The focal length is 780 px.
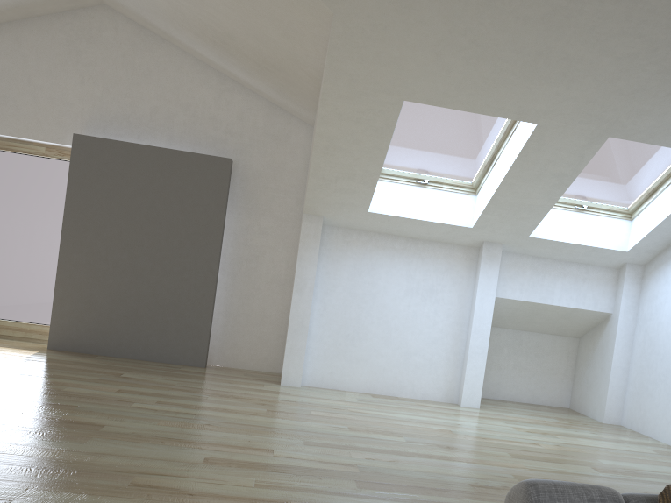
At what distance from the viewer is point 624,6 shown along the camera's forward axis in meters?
4.81

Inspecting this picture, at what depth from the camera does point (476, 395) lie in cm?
784

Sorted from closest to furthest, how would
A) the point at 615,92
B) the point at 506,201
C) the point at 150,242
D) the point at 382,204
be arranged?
1. the point at 615,92
2. the point at 506,201
3. the point at 382,204
4. the point at 150,242

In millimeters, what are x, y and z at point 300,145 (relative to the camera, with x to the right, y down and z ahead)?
(-379, -1160, 8861)

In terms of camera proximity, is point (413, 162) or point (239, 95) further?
point (239, 95)

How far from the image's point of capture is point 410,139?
7.11 m

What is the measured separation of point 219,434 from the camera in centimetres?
493

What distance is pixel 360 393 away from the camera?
7825 mm

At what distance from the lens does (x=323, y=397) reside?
7226 mm

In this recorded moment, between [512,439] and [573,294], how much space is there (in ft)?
8.25

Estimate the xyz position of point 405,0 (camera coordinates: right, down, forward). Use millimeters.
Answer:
(444, -1557, 5011)

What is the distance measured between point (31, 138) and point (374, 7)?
16.4 ft

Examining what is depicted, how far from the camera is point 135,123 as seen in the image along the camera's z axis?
345 inches

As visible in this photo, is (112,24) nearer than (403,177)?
No

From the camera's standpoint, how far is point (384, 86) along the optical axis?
5820 millimetres

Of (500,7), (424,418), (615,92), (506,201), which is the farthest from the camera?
(506,201)

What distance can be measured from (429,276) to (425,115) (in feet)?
6.31

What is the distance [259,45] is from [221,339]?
332cm

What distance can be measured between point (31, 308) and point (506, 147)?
5433mm

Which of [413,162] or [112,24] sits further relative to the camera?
[112,24]

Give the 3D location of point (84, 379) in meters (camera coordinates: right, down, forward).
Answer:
(-2.07, 1.06, 6.55)

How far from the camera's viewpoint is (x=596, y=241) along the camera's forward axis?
776cm

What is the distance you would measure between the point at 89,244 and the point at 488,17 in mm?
5037
